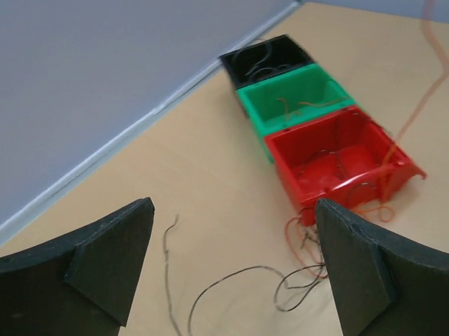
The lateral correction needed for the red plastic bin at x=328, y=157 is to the right.
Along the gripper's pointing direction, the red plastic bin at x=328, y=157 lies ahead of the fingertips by 22.5 cm.
